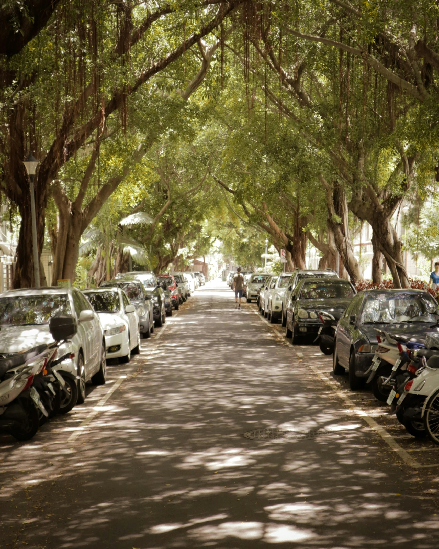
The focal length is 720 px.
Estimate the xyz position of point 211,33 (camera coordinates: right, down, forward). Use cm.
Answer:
(-23, -714, 2123)

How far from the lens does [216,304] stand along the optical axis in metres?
41.0

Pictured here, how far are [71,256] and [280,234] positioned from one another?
22.5m

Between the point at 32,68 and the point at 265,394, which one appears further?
the point at 32,68

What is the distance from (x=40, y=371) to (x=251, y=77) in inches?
699

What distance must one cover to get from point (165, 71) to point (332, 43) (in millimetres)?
8013

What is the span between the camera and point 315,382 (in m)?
12.2

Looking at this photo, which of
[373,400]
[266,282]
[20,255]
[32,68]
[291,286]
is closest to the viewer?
[373,400]

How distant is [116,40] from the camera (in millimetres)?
16078

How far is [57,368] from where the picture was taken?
936 centimetres

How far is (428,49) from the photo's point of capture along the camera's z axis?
12781 millimetres

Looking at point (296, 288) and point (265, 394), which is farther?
point (296, 288)

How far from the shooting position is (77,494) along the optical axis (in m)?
6.08

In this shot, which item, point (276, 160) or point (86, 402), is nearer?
point (86, 402)

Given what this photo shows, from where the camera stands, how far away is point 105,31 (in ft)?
53.4

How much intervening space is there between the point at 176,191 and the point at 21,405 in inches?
1445

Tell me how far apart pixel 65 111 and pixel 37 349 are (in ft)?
32.8

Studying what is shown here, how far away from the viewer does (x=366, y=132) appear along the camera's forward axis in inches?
800

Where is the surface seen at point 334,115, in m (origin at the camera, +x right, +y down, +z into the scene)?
(3.35, -4.62, 20.84)

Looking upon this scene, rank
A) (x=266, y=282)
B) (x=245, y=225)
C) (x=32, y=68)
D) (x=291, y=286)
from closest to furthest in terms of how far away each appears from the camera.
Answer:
(x=32, y=68)
(x=291, y=286)
(x=266, y=282)
(x=245, y=225)

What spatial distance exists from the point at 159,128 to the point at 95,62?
668cm

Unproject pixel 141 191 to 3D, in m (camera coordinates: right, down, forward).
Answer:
(-3.46, -3.67, 31.81)

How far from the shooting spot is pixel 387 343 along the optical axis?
9.22 m
